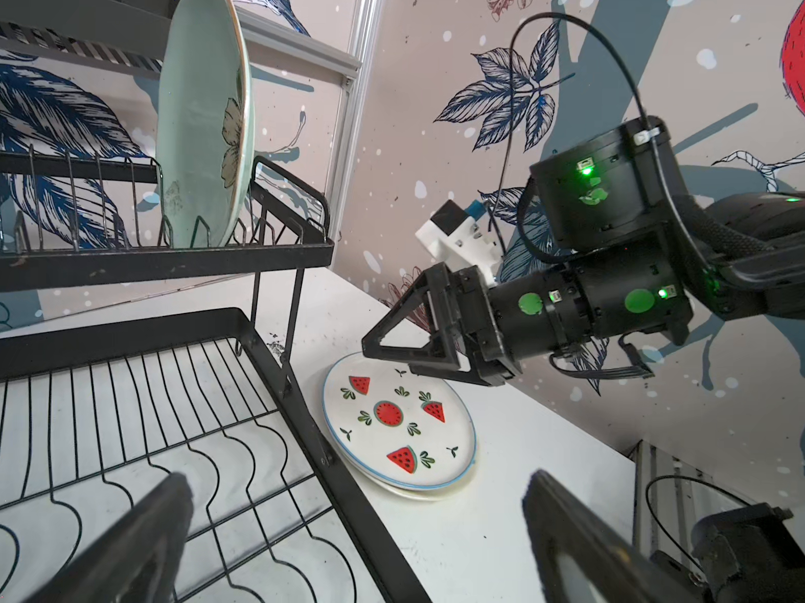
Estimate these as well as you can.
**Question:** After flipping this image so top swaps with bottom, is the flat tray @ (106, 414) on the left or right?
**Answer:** left

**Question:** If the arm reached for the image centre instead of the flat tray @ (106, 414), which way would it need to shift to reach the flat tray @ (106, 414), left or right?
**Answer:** left

